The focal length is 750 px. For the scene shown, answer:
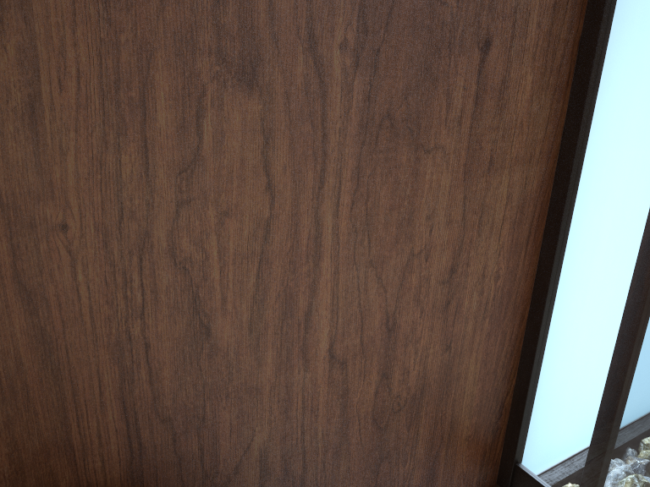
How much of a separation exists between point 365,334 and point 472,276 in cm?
31

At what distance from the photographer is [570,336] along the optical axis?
180 centimetres

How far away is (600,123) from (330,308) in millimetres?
718

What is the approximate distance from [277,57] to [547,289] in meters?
0.96

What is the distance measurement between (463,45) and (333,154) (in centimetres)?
34

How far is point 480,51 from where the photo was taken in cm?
144

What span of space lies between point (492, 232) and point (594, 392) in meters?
0.48

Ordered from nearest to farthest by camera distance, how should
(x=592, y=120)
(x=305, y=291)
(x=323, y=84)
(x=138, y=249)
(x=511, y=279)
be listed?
(x=138, y=249)
(x=323, y=84)
(x=305, y=291)
(x=592, y=120)
(x=511, y=279)

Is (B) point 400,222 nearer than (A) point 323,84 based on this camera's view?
No

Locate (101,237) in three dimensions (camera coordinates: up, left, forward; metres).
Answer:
(0.01, 0.33, 1.14)

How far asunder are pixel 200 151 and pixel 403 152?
42cm

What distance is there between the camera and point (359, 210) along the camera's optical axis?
4.64ft

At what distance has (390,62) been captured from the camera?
4.34 feet

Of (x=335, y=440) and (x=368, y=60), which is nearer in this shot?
(x=368, y=60)

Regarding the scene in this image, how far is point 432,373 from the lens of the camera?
174 cm

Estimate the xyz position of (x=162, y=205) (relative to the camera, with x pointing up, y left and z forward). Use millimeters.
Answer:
(58, 251, 1176)

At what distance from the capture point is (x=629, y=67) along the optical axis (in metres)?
1.52

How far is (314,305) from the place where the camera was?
144 cm

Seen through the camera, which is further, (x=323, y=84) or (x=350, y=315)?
(x=350, y=315)

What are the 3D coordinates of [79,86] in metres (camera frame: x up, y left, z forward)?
(0.21, 0.33, 1.04)

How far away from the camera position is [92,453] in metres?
1.28

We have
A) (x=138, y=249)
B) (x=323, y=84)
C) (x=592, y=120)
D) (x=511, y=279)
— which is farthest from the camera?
(x=511, y=279)

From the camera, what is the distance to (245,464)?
4.91 ft
